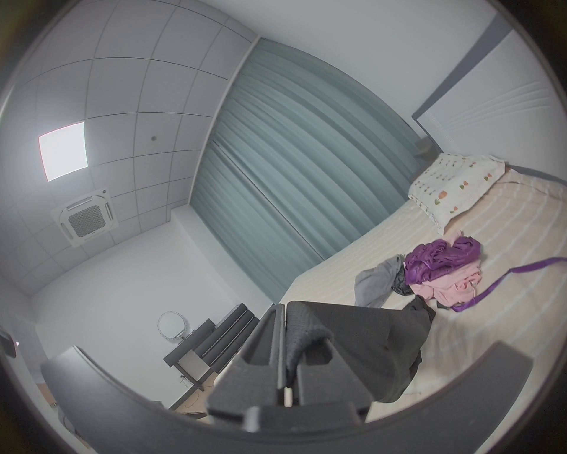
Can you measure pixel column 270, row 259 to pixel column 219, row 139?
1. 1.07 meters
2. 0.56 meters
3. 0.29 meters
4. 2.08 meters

4

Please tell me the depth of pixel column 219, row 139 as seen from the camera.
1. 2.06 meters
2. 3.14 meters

1

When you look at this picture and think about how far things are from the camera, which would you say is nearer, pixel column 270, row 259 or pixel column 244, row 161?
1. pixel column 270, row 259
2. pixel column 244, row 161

2

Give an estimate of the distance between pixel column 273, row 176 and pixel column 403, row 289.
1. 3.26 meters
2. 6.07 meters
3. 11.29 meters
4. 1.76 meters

4

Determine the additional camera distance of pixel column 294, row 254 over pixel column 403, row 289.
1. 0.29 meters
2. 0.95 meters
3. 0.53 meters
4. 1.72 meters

4

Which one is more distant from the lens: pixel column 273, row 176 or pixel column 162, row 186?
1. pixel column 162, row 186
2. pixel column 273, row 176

1

